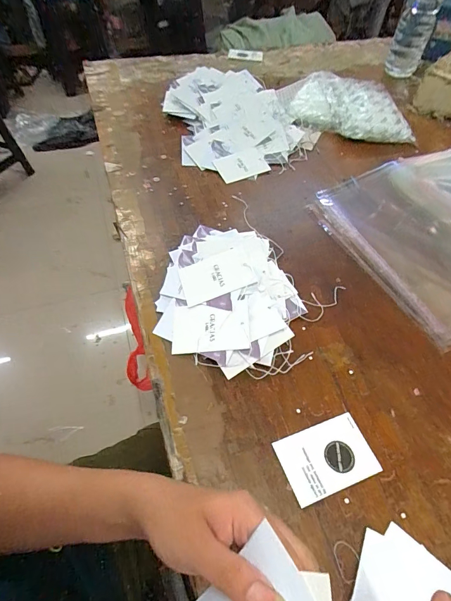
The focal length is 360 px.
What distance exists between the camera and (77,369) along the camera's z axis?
1.216 metres

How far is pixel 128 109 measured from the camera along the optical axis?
30.29 inches

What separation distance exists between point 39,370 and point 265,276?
3.442 ft

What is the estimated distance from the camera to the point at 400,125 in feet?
2.303

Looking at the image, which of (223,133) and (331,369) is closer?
(331,369)

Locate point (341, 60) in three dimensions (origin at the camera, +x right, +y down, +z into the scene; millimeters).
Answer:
(322, -670, 1005)

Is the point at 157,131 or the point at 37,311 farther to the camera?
the point at 37,311

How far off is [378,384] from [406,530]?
0.458 feet

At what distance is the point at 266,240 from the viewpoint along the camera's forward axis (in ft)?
1.728

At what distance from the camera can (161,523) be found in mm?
246

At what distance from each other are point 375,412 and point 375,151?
1.718 ft

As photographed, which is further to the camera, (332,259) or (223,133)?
(223,133)

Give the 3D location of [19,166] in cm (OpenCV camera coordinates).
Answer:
(-98.0, -64.0, 171.4)

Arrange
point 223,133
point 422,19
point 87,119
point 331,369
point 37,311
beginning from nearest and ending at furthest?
point 331,369
point 223,133
point 422,19
point 37,311
point 87,119

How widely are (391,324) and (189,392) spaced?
0.265 meters

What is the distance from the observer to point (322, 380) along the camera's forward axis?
0.406 meters

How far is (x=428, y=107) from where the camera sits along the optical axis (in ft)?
2.554

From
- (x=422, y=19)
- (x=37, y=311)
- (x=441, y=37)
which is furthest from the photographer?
(x=37, y=311)

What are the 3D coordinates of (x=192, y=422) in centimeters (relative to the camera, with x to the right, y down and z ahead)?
(-3.4, 12.6, 37.2)

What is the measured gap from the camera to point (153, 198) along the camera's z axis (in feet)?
1.934

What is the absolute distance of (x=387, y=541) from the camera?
12.29 inches

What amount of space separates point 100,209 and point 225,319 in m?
1.349

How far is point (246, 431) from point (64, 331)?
107.2 cm
